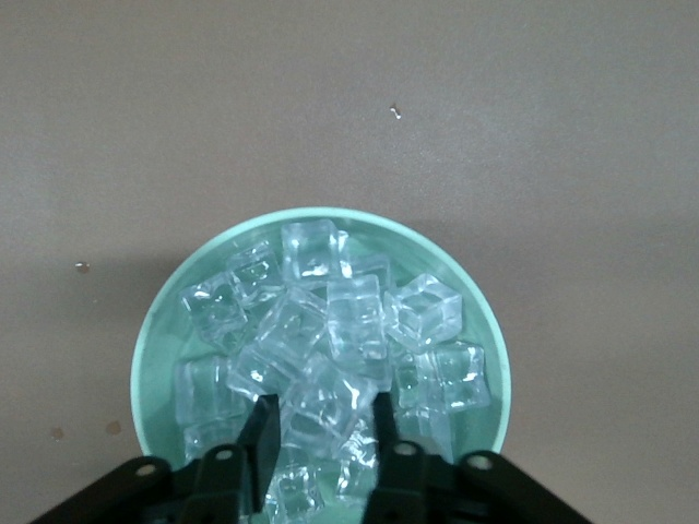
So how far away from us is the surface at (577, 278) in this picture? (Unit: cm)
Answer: 19.9 centimeters
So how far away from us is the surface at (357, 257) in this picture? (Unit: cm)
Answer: 16.0 centimeters
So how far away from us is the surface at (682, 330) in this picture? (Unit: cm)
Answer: 20.2 centimeters
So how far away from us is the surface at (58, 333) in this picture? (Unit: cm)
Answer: 20.2 centimeters
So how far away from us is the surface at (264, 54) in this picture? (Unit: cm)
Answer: 18.7 centimeters
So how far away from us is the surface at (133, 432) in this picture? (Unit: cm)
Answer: 20.8 centimeters
